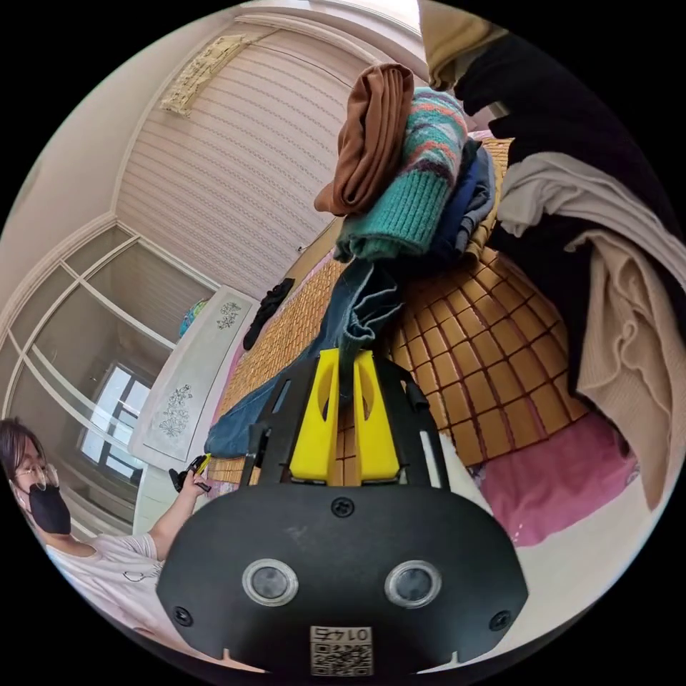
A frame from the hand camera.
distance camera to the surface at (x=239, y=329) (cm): 196.5
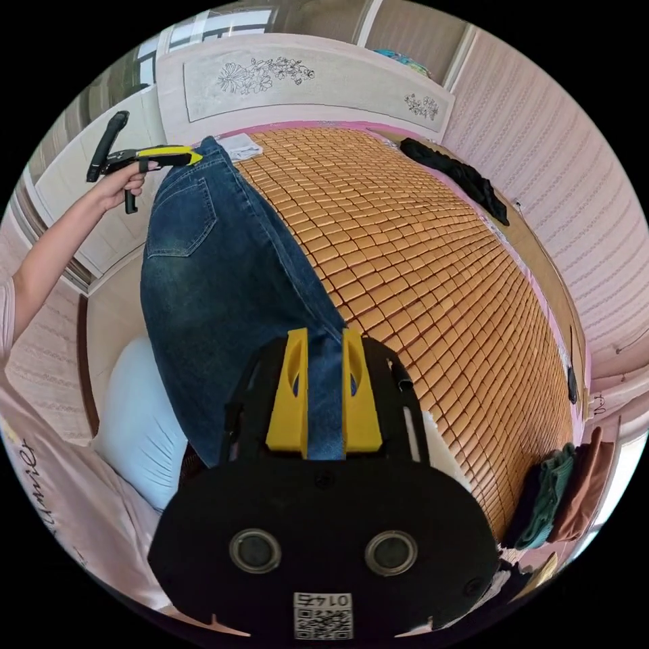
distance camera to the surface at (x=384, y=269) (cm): 32.0
